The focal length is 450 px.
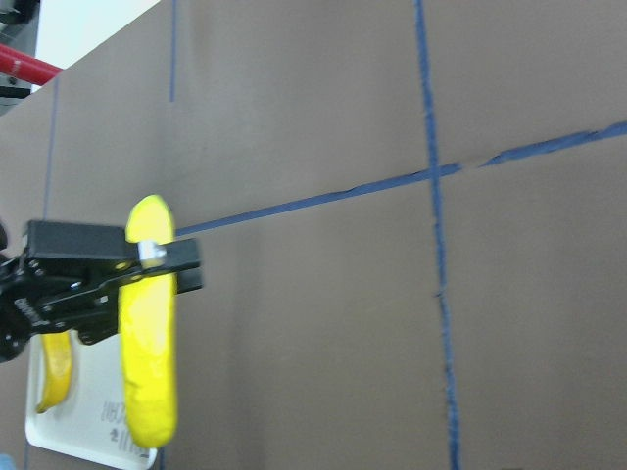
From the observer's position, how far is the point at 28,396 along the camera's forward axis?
2.707 feet

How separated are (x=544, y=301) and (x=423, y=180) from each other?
147 millimetres

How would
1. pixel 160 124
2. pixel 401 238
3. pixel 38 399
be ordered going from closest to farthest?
pixel 401 238, pixel 160 124, pixel 38 399

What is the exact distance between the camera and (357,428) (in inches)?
17.09

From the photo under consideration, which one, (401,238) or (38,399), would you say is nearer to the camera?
(401,238)

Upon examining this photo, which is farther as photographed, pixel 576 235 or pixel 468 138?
pixel 468 138

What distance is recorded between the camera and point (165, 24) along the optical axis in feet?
2.393

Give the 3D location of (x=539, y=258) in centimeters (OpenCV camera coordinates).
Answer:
(17.8, 1.9, 35.9)

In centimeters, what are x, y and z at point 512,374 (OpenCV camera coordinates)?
(15.7, 11.2, 35.9)

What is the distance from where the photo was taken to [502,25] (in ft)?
1.315

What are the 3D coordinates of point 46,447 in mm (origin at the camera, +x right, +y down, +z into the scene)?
(-449, 359, 754)

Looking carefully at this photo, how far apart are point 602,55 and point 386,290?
0.262 m

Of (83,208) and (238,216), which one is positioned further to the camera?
(83,208)

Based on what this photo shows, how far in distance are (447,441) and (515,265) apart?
0.520 ft

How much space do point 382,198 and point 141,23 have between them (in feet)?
1.923

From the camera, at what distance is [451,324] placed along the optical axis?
0.393m

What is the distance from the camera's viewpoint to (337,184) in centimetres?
48.5

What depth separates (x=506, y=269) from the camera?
1.223 feet

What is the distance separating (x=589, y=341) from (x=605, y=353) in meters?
0.013

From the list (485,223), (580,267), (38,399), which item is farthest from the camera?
(38,399)

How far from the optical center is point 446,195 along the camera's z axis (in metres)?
0.411

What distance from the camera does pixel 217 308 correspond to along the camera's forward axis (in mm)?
570

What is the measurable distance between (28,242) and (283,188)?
27.3 centimetres
